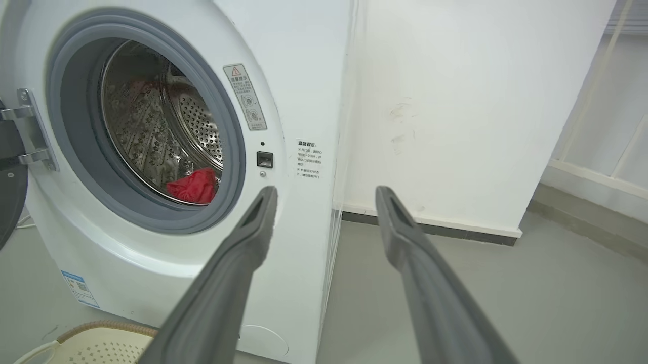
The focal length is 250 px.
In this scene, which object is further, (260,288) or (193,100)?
(193,100)

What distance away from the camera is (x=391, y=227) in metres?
0.09

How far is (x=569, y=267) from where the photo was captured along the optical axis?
857 mm

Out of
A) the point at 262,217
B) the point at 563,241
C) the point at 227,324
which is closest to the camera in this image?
the point at 227,324

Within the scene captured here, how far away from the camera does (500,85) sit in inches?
30.00

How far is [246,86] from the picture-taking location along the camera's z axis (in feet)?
1.01

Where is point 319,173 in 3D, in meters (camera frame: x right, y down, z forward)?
(-0.004, -0.007, 0.321)

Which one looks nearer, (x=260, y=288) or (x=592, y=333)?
(x=260, y=288)

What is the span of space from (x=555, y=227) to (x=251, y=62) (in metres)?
1.43

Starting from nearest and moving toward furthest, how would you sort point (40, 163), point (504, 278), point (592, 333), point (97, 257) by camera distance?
point (40, 163) < point (97, 257) < point (592, 333) < point (504, 278)

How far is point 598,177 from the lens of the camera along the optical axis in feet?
3.72

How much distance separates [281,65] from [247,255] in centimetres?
24.6

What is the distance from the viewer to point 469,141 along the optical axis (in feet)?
2.77

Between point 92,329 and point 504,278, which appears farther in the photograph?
point 504,278

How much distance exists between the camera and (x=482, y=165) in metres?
0.87

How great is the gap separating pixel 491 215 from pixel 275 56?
996 mm

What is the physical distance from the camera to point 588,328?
0.64m

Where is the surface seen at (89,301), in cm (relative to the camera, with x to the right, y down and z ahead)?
(-56.2, 29.7, 57.9)

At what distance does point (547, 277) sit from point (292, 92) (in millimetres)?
1041

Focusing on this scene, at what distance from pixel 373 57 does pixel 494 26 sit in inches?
13.83

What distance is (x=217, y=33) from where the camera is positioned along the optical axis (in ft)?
0.94

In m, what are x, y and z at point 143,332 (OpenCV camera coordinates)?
(-0.324, 0.281, 0.440)

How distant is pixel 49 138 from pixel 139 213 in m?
0.19
